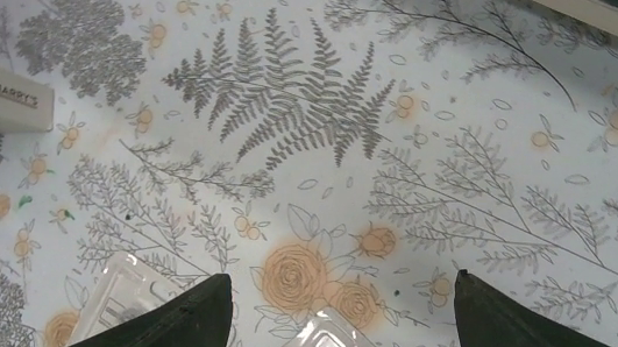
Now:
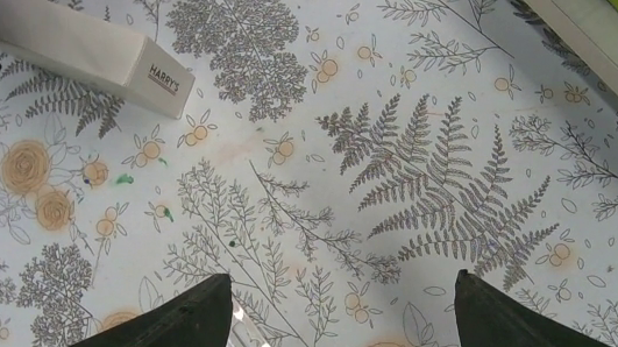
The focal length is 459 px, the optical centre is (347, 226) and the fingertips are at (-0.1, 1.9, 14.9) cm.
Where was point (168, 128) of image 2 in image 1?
[46, 141]
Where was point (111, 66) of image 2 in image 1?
out of view
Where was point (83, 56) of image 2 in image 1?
out of view
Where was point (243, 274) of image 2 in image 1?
[145, 239]
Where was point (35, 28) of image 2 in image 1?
out of view
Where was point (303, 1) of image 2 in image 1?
out of view
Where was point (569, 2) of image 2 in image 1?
out of view
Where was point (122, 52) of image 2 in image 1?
out of view
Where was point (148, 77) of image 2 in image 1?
out of view
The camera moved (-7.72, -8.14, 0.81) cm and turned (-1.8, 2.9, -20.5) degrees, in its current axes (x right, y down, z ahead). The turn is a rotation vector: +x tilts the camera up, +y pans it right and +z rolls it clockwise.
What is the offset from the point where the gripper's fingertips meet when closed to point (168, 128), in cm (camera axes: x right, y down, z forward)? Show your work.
Match in image 1: (46, 141)
Lens distortion: small
Corrected for the turn = (46, 141) rotated by (1.8, -2.9, 20.5) degrees = (63, 14)
Disparity in y = 14 - 128 = -114 px
Pixels from centre = 14 - 226 = -212 px
Depth = (focal length · move down - pixels from centre · move ahead) / disparity = (459 · (-8.14) - (-212) · 0.81) / (-114) = (-3736.26 - (-171.72)) / (-114) = -3564.54 / (-114) = 31.3 cm
Right of the camera = (x - centre x) · depth / focal length = (168 - 347) · 31.3 / 459 = -12.2 cm
Down from the camera = (y - centre y) · depth / focal length = (128 - 226) · 31.3 / 459 = -6.7 cm
Offset = (right, down, depth) - fingertips = (-12.2, -6.7, 31.3) - (-0.1, 1.9, 14.9) = (-12.1, -8.6, 16.4) cm
Between the fingers? no
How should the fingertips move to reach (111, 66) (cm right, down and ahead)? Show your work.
Match in image 1: out of view, so can't triangulate
Depth ≈ 25.5 cm
Right of the camera ≈ -13.3 cm
Down from the camera ≈ -9.0 cm
Offset = (right, down, depth) - fingertips = (-13.3, -9.0, 25.5) - (-0.1, 1.9, 14.9) = (-13.2, -10.9, 10.6) cm
Between the fingers? no
